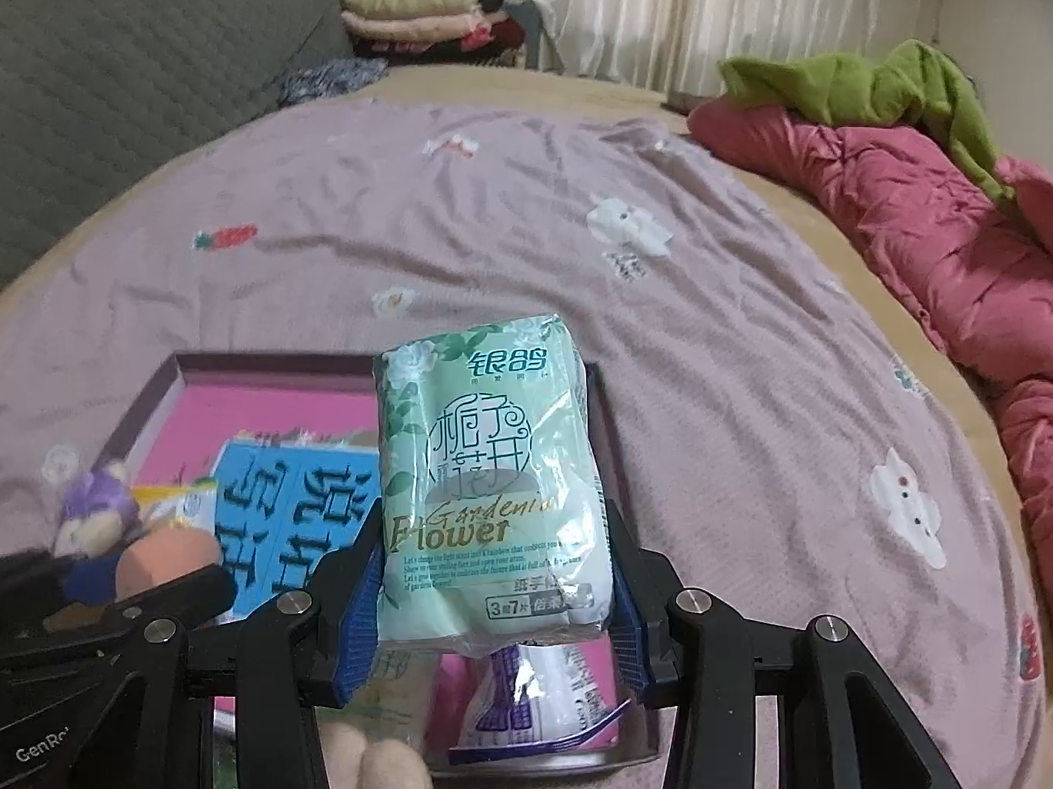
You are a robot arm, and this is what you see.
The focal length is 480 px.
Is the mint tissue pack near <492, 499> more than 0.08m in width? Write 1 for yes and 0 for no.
0
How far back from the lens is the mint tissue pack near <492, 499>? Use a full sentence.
The distance from the camera to the mint tissue pack near <492, 499> is 94mm.
